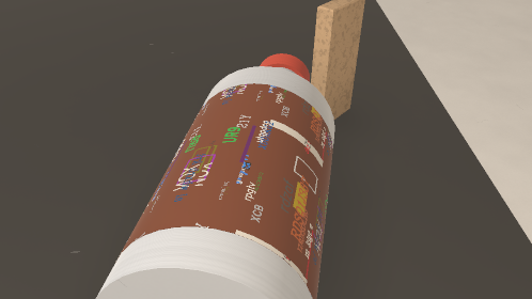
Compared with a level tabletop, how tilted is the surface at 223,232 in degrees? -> 8
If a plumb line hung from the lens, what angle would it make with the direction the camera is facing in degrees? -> 54
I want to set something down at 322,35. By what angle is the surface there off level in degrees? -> 90
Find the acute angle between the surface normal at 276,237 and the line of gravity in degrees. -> 36
